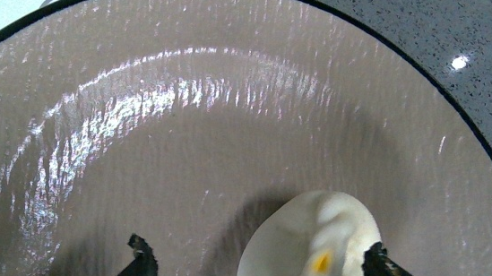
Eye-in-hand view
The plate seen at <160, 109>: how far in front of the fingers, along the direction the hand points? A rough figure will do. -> 0.06 meters
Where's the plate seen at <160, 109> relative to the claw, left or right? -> Left
